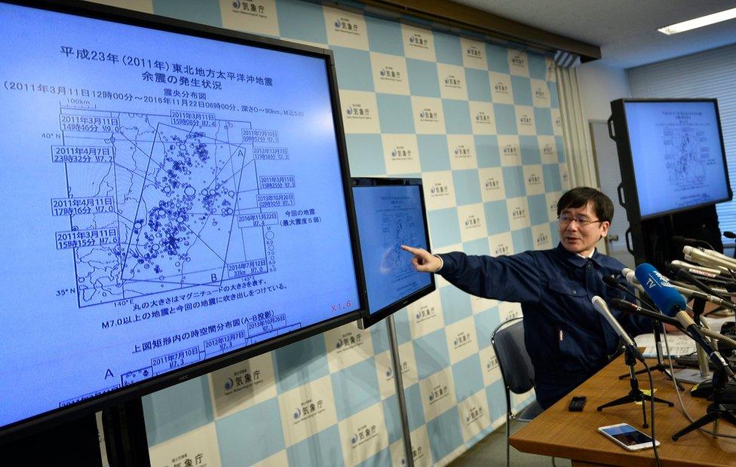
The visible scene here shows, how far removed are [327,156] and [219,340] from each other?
2.14 ft

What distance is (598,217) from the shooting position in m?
2.42

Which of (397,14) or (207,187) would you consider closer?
(207,187)

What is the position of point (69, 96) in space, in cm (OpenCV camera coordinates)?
(-59, -27, 107)

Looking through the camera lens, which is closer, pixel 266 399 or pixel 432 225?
pixel 266 399

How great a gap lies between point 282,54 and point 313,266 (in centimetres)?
61

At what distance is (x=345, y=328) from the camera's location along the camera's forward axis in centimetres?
273

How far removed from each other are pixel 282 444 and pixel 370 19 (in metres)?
2.32

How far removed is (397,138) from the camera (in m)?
3.17

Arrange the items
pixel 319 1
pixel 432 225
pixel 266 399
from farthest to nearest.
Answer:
pixel 432 225
pixel 319 1
pixel 266 399

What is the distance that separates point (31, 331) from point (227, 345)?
427 mm

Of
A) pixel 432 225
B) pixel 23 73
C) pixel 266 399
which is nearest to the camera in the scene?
pixel 23 73

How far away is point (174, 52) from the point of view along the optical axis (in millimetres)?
1275

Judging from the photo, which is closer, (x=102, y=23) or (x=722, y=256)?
(x=102, y=23)

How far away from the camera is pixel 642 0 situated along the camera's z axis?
4168 millimetres

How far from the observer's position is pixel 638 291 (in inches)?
72.2

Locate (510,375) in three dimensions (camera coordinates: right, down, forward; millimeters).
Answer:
(643, 639, 2455)

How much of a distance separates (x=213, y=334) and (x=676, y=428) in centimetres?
124

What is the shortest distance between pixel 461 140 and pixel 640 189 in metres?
1.29

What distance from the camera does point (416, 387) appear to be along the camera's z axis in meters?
3.14

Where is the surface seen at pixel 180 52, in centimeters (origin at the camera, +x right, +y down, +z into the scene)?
(-44, -43, 129)

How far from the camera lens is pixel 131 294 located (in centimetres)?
112

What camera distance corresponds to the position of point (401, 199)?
7.30ft
